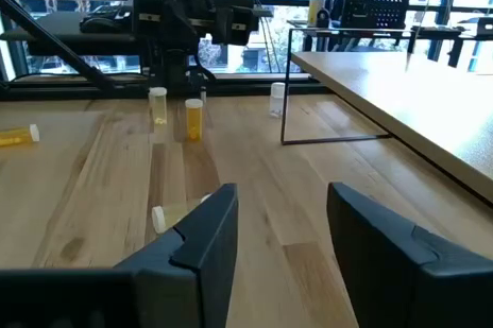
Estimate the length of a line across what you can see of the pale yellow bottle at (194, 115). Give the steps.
Real span ≈ 6.9 cm
Edges: (194, 99), (194, 140)
Apparent span = 140 - 99 = 41 px
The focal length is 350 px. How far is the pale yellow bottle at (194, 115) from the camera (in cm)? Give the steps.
Distance = focal length · real span / apparent span = 350 · 6.9 / 41 = 58.9 cm
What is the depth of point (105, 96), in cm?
69.4
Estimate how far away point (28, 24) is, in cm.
61.9
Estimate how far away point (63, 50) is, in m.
0.655
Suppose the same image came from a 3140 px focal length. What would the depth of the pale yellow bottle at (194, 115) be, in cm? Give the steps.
Distance = focal length · real span / apparent span = 3140 · 6.9 / 41 = 528.4 cm
